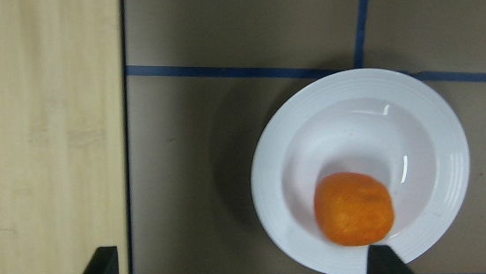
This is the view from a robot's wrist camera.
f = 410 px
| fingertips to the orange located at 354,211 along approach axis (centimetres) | 21.6 |
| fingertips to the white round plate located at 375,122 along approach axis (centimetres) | 27.2 |
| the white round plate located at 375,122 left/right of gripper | right |
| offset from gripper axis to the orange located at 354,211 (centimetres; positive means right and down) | [12.4, 6.2] |
